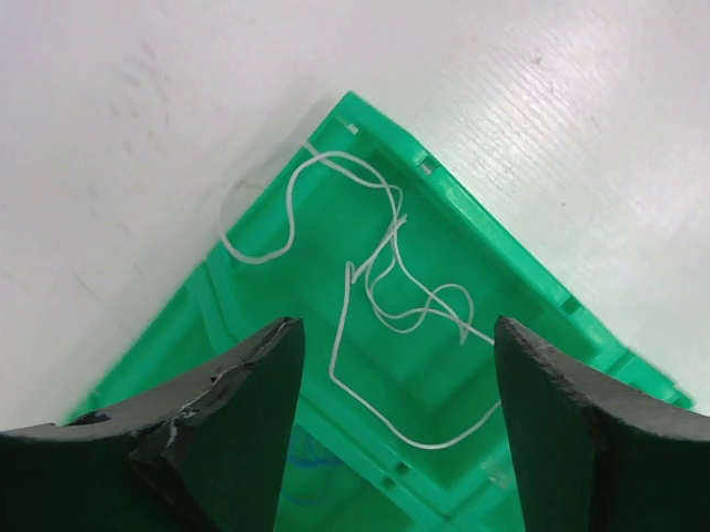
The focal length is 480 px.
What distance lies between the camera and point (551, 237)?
0.277 metres

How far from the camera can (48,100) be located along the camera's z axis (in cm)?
30.3

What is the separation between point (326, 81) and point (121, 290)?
0.183m

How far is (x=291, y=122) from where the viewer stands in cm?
28.6

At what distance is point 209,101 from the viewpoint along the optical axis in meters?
0.291

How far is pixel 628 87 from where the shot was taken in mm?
257

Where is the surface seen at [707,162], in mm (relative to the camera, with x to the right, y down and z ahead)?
(203, -60, 257)

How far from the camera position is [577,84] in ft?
0.855

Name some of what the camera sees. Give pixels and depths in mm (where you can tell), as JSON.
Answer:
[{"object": "white cable", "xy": [343, 320]}, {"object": "green tray", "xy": [504, 238], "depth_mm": 209}]

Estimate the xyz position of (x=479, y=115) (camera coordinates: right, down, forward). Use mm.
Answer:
(72, -86, 271)

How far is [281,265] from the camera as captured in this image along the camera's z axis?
0.985 ft

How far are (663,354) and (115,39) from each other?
378 millimetres

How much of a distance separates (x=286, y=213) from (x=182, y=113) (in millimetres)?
97

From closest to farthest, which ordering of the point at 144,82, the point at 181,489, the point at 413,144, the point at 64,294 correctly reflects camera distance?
the point at 181,489 < the point at 413,144 < the point at 144,82 < the point at 64,294

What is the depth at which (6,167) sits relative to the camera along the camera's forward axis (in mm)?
314

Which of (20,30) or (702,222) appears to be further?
(20,30)

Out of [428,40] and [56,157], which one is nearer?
[428,40]

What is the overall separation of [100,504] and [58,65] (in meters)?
0.315
